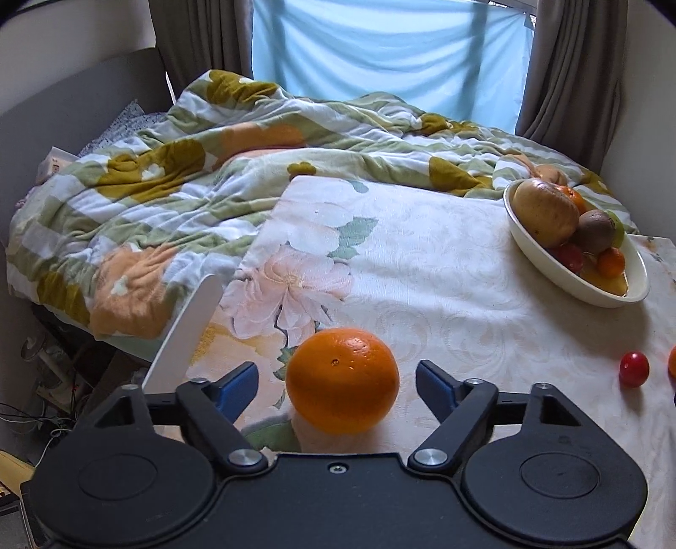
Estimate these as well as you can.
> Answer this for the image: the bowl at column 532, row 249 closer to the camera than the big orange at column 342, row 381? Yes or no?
No.
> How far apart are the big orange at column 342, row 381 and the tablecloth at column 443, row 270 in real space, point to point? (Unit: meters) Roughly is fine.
0.15 m.
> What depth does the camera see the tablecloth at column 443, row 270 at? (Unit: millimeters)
248 mm.
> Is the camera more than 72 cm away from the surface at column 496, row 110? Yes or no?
Yes.
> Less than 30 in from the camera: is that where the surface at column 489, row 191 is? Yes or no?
Yes.
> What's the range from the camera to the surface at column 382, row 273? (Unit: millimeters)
245 mm.
